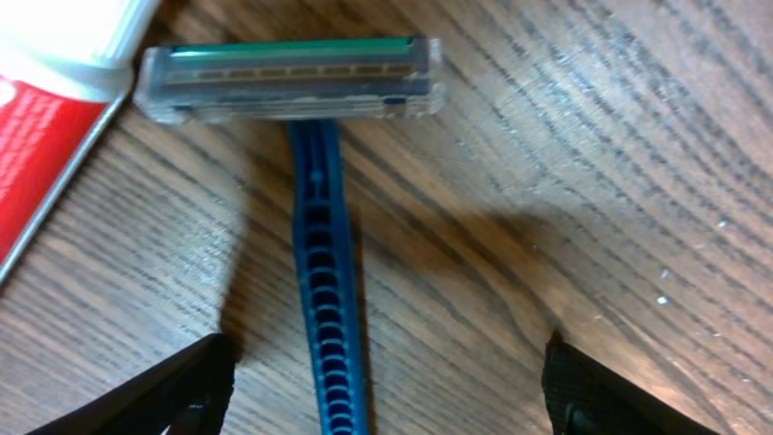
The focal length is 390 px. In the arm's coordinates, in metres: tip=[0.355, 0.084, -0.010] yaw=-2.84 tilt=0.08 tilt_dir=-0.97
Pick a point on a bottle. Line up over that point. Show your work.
Bottle: at (68, 40)
Where the gripper would land: (383, 355)
Offset right in the image ~ -0.044 m
Offset up in the image ~ 0.069 m
Image right, in the arm's axes = (cos(yaw), sin(yaw)) = (cos(-2.84), sin(-2.84)) = (-0.955, -0.297)
Image up, in the arm's axes = (-sin(yaw), cos(yaw)) = (0.297, -0.955)
Move = offset right * image right + offset up * image up = -0.044 * (-0.955, -0.297) + 0.069 * (0.297, -0.955) = (0.063, -0.053) m
Goal = tip + move = (0.355, 0.084) + (0.063, -0.053) = (0.418, 0.031) m
Distance to move = sqrt(0.063**2 + (-0.053)**2) = 0.082 m
Lined up already (within 0.02 m)? 0.082 >= 0.02, so no
